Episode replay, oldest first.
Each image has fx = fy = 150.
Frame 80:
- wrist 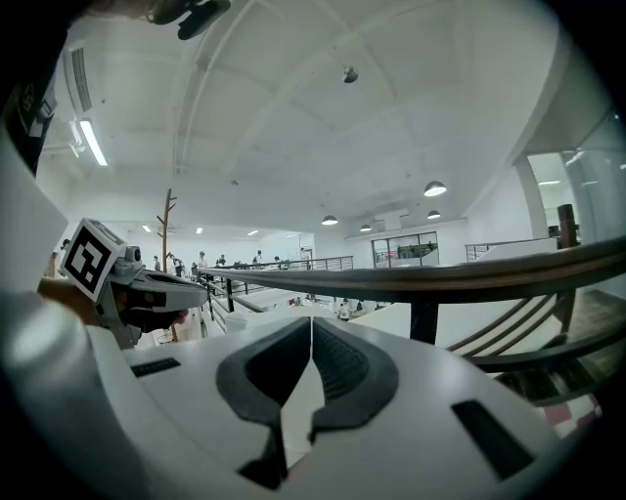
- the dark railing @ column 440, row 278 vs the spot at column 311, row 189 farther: the spot at column 311, row 189
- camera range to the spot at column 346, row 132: 2.58 metres
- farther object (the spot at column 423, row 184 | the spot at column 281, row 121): the spot at column 423, row 184
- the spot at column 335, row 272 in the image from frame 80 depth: 0.42 metres
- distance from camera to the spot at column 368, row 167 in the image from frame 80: 3.62 metres
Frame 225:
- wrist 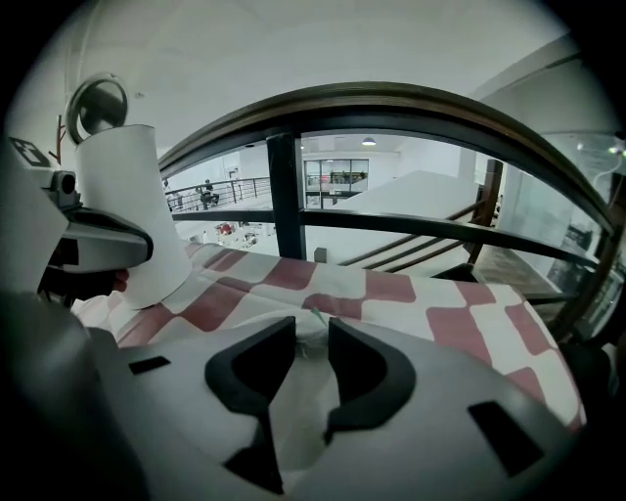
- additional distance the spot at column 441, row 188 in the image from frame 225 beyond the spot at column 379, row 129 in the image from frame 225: 1.06 metres
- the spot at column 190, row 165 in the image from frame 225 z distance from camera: 0.32 metres
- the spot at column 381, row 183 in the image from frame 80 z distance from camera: 4.27 metres
